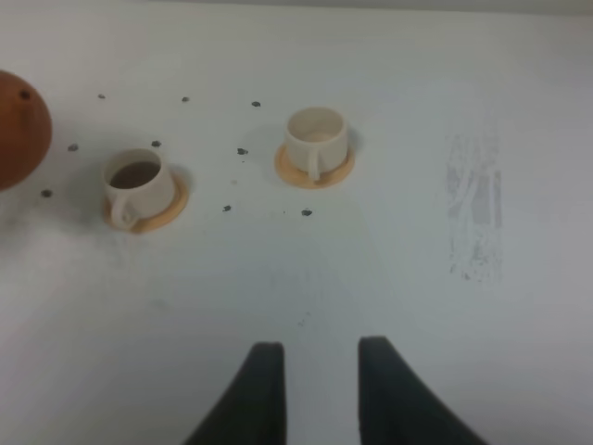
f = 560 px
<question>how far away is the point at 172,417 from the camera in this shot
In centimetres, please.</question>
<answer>35.9</answer>
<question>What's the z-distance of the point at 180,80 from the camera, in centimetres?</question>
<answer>60.0</answer>
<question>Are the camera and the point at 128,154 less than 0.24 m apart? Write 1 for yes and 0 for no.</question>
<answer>0</answer>
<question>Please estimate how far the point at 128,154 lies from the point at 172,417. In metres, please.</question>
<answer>0.227</answer>
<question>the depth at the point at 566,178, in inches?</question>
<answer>19.7</answer>
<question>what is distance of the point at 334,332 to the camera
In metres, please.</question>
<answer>0.405</answer>
